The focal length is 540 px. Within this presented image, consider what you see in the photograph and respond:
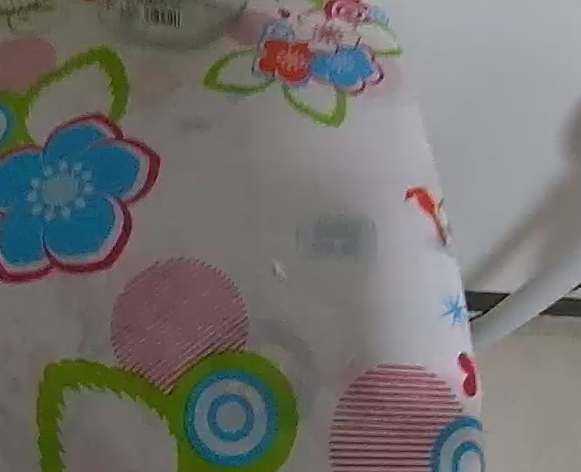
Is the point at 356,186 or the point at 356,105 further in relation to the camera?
the point at 356,105

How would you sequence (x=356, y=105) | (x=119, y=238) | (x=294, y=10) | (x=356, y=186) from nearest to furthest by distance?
(x=119, y=238) → (x=356, y=186) → (x=356, y=105) → (x=294, y=10)

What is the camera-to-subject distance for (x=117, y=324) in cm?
19.9

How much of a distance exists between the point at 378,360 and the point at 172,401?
3.23 inches

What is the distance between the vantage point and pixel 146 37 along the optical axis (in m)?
0.274

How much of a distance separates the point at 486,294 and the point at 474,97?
526mm

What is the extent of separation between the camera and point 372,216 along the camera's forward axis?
242 mm

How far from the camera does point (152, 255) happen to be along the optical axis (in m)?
0.217

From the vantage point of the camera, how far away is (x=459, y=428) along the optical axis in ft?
0.652

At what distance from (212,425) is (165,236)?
8.2 cm

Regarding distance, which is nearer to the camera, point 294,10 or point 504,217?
point 294,10

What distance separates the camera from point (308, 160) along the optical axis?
0.832ft

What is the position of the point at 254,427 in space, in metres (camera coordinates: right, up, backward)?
(-0.012, -0.070, -0.187)

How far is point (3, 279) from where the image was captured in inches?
7.99

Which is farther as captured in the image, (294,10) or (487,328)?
(487,328)

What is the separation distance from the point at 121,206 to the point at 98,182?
0.72 inches

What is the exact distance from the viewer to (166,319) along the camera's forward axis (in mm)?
203

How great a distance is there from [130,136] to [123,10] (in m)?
0.076

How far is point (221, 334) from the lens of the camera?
0.668 feet

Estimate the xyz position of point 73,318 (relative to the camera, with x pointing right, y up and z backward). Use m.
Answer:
(-0.085, -0.031, -0.198)

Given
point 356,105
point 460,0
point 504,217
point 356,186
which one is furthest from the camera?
point 504,217

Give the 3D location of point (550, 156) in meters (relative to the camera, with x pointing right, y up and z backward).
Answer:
(0.319, 0.111, -0.603)

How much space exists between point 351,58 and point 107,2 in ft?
0.446
